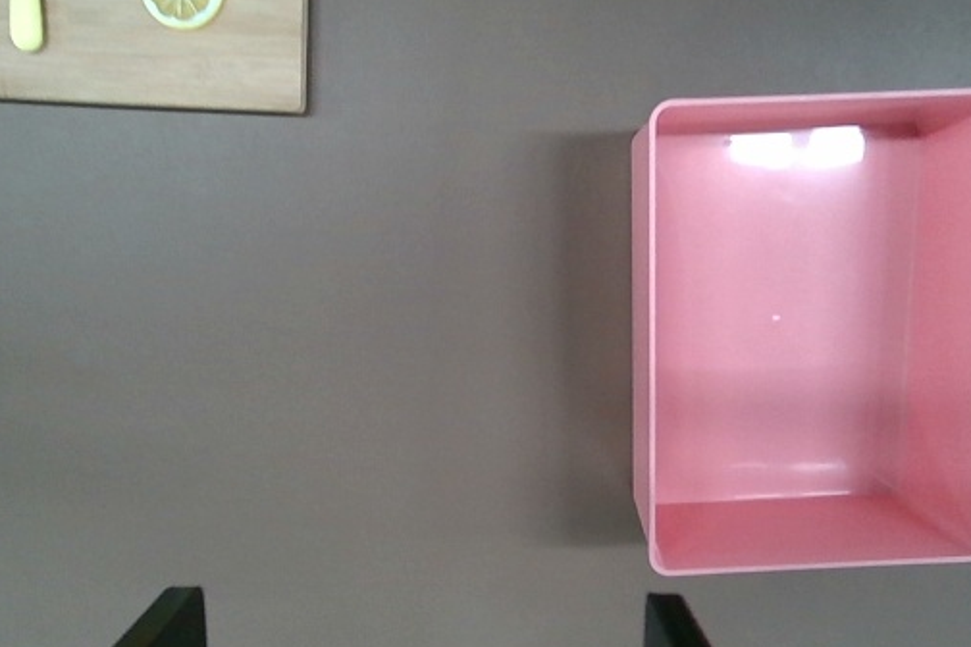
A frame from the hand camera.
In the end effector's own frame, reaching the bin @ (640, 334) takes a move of 0.131 m right, 0.017 m up and 0.383 m forward.
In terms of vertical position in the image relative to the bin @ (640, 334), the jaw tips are further down.
